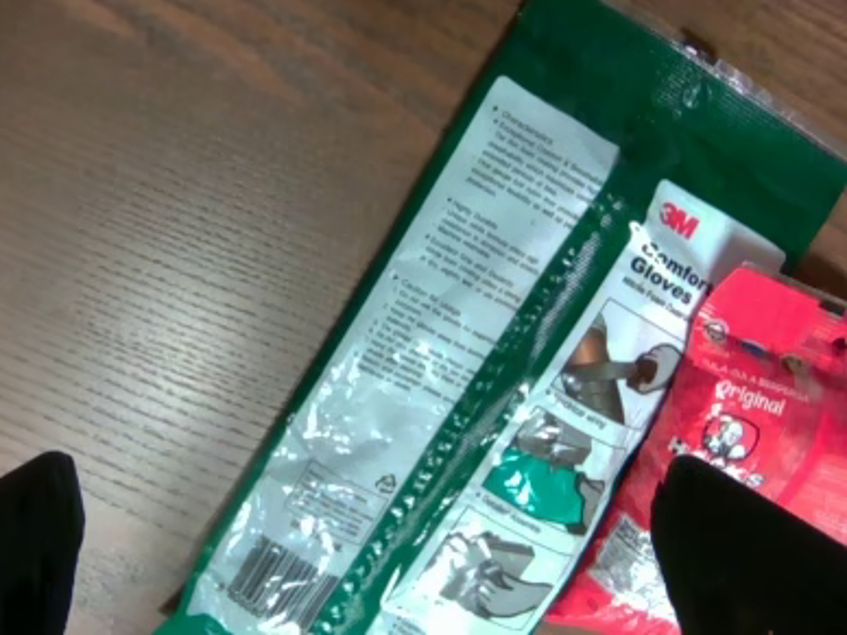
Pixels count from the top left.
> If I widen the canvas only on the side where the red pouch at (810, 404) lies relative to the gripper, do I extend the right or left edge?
right
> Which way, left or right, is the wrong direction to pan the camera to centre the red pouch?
left
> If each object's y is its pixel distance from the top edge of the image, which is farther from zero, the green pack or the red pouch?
the red pouch
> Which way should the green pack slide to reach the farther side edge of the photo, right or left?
left
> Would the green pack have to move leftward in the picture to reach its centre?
yes
